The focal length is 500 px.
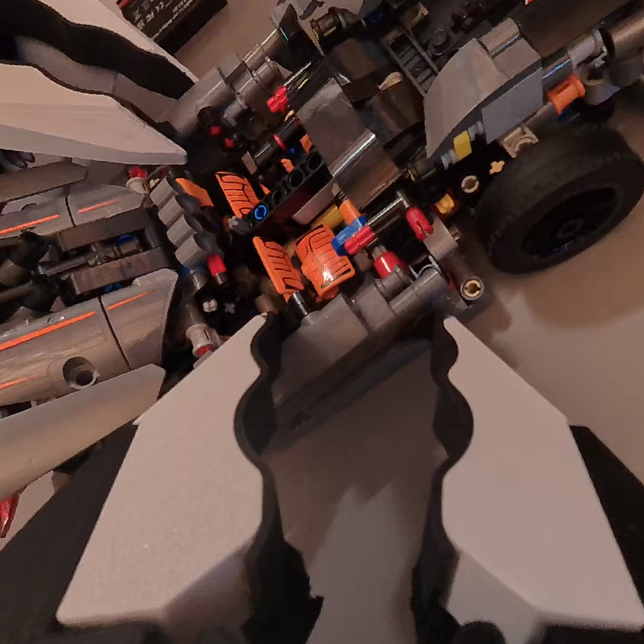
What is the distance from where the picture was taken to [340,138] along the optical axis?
14.6 centimetres

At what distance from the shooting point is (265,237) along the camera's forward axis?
0.549 feet

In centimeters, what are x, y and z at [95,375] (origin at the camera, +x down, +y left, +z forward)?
(1.6, 6.2, 14.2)

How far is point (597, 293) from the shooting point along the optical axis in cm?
14.5

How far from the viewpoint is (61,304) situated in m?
0.154

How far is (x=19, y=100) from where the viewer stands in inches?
6.62

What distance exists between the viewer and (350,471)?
179mm

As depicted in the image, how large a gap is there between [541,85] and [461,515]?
0.343 ft

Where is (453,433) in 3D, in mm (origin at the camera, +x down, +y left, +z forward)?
(24, -27, 100)

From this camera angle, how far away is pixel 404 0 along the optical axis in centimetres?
14.9

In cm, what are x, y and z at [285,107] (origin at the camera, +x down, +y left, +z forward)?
(-7.0, 1.1, 17.6)

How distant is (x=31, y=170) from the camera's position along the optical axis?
0.593 ft

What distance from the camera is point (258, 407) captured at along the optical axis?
0.332 ft

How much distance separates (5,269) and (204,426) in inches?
3.74
